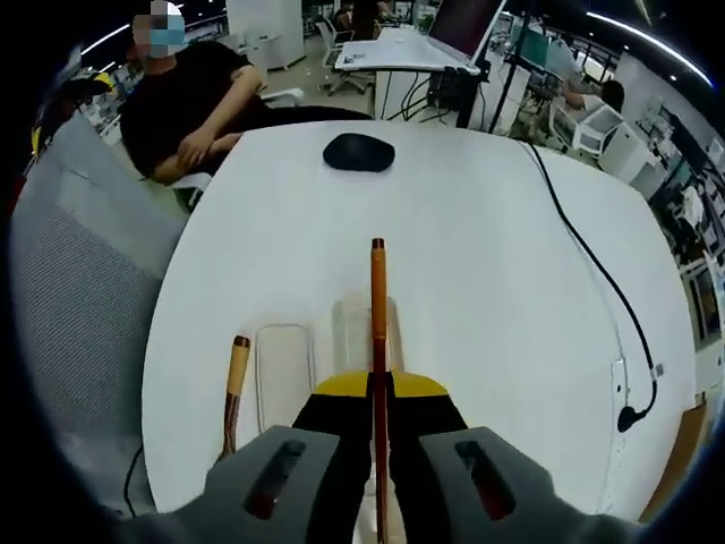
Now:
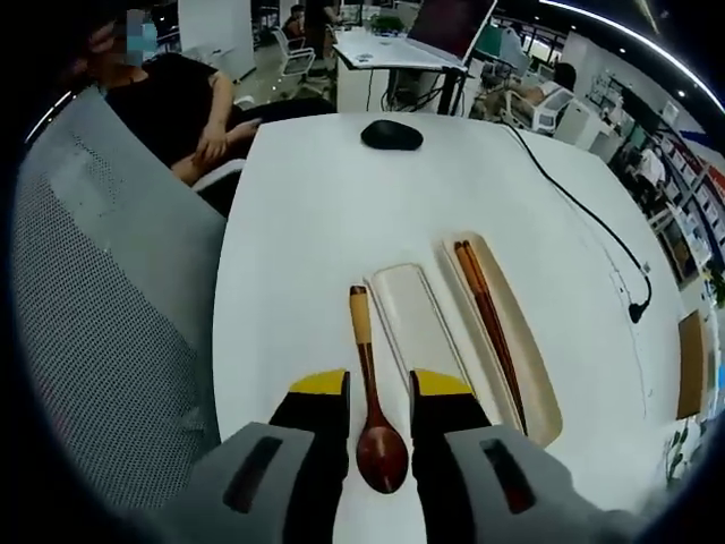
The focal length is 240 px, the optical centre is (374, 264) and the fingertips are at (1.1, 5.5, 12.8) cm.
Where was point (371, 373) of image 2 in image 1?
[232, 424]
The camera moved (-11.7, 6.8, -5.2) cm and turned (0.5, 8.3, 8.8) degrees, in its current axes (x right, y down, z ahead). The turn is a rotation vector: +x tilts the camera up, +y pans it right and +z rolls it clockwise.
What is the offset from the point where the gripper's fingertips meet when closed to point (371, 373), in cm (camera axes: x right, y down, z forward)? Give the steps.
In image 1: (232, 424)
Lens distortion: too large to triangulate
Estimated depth ≈ 18.1 cm
Right of the camera ≈ -0.3 cm
Down from the camera ≈ 8.8 cm
From the fingertips = (right, down, depth) − fingertips = (-0.3, 8.8, 18.1) − (1.1, 5.5, 12.8) = (-1.4, 3.3, 5.3) cm
Would the fingertips close on that exact spot? no
